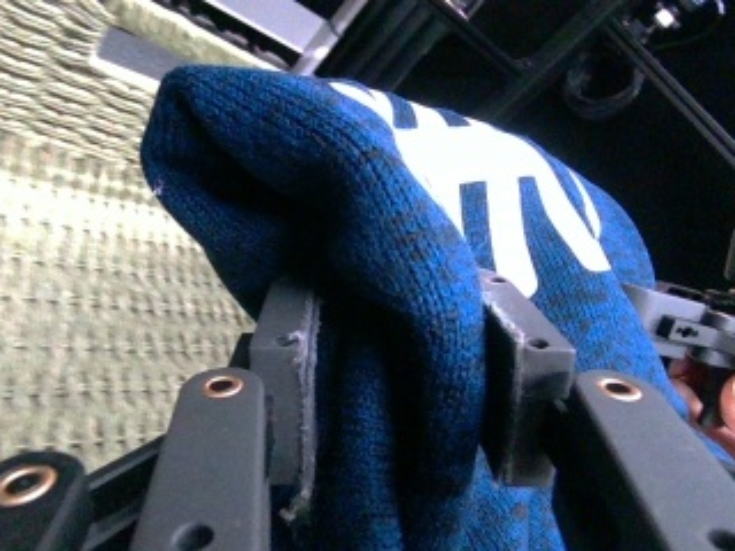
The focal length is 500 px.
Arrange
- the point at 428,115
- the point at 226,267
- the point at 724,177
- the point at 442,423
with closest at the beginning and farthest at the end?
1. the point at 442,423
2. the point at 226,267
3. the point at 428,115
4. the point at 724,177

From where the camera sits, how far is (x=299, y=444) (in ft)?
0.254

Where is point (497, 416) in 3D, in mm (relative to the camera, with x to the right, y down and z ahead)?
(21, 22, 80)

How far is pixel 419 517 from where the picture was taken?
82mm

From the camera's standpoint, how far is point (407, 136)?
14.7cm

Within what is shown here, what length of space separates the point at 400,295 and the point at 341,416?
0.080ft

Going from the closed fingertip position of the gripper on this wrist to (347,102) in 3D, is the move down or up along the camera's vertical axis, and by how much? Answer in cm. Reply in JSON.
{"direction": "up", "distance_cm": 3.8}

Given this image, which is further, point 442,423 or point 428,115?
point 428,115

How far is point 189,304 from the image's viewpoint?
0.311 m

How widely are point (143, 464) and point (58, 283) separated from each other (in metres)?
0.238

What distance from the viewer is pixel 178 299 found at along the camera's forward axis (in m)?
0.307

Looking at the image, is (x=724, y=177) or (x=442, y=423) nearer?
(x=442, y=423)

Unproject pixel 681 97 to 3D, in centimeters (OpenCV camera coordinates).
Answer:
(84.1, -47.9, 136.9)

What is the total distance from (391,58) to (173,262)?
173.9cm

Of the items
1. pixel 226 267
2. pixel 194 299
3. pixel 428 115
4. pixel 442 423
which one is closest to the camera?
pixel 442 423

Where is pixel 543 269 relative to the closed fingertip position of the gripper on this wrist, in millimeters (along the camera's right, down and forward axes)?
(49, -9, 40)

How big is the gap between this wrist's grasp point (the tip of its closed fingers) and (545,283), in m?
0.062

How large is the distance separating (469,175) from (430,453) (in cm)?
9.9

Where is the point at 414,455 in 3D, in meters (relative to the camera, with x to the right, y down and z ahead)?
(0.008, 0.030, 0.084)

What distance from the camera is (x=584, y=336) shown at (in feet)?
0.477

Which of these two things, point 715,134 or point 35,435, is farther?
point 715,134

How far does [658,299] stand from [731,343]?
0.036 m

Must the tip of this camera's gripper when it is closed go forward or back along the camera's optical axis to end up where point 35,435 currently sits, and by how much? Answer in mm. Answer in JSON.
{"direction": "forward", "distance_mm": 98}

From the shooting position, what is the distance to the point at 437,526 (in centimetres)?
8.1

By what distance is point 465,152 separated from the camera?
16.1 cm

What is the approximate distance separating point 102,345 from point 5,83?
0.154m

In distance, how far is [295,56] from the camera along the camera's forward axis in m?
1.955
